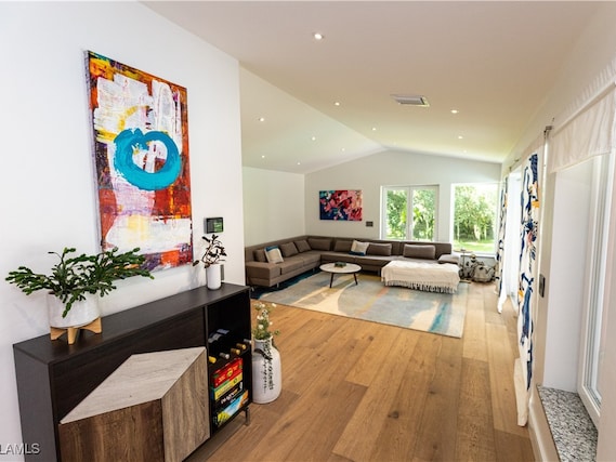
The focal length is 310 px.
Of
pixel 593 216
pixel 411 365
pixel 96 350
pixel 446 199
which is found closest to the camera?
pixel 96 350

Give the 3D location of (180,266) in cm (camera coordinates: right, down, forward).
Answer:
(-84, 23, 203)

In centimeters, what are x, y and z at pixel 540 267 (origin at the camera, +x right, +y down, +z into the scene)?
(161, 25, 211)

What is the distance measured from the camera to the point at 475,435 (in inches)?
82.7

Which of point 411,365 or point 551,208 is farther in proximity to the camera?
point 411,365

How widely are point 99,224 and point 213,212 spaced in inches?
31.8

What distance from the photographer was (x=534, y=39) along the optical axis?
5.16 ft

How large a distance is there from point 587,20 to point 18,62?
8.07 feet

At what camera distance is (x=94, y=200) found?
1.56 meters

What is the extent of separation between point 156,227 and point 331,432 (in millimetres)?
1801

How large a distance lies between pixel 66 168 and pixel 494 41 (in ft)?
7.39

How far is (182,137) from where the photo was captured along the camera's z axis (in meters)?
1.97

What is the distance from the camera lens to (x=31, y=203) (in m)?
1.35

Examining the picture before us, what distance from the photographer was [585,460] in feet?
4.34

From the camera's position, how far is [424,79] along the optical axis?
91.6 inches

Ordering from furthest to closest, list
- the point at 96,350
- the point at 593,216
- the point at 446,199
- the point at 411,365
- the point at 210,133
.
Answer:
the point at 446,199, the point at 411,365, the point at 210,133, the point at 593,216, the point at 96,350

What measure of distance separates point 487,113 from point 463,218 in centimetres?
437

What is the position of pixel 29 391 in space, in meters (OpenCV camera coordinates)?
(-1.14, 0.66, 1.28)

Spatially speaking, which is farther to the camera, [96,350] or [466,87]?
[466,87]

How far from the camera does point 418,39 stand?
173 centimetres

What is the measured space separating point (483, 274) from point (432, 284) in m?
1.37

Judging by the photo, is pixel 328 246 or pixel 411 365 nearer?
pixel 411 365

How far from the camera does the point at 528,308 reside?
2491 mm
